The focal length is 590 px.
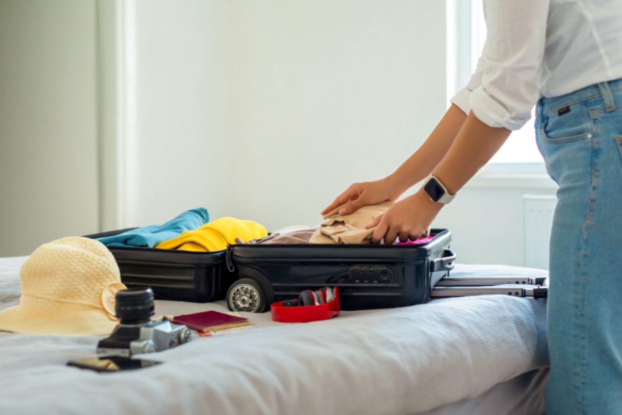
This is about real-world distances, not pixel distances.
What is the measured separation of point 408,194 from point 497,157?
1.67 ft

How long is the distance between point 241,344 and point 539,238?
236cm

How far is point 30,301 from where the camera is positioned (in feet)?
3.33

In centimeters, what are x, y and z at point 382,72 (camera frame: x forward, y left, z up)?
(334, -40, 76)

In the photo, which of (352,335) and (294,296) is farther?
(294,296)

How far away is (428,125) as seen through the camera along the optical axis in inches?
126

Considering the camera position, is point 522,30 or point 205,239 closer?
point 522,30

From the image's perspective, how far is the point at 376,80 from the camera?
133 inches

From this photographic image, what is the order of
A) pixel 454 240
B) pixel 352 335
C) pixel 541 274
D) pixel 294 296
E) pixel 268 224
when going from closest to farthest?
1. pixel 352 335
2. pixel 294 296
3. pixel 541 274
4. pixel 454 240
5. pixel 268 224

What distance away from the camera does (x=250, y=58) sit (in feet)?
12.8

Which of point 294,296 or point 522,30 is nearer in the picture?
point 522,30

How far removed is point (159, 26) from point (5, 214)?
4.79 feet

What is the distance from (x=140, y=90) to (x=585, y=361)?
271 cm

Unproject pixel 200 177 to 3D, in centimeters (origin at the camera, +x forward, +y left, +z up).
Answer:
(362, 68, 18)

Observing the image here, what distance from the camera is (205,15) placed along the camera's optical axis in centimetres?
365

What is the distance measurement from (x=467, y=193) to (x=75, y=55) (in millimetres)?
2178

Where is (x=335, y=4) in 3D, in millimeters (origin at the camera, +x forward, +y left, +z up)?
(3525, -148, 1209)

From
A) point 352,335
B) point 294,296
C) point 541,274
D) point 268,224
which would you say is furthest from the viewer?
point 268,224

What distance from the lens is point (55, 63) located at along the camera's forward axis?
3197 mm

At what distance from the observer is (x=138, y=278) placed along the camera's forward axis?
4.19 feet

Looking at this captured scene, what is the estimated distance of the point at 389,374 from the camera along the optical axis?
804 mm

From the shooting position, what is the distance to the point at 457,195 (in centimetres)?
319

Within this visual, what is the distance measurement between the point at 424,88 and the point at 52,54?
2.03 metres
